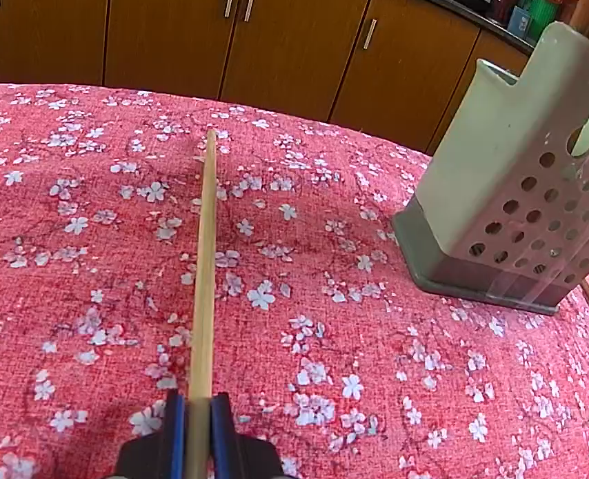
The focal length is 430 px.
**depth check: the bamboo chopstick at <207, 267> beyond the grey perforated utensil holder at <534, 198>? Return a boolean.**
False

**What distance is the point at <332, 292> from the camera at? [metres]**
About 0.179 m

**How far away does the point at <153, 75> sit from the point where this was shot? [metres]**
About 1.225 m

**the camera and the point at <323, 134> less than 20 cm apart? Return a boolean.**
False

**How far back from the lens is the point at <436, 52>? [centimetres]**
About 130.2 cm

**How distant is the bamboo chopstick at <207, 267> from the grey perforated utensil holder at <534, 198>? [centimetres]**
About 14.8 cm

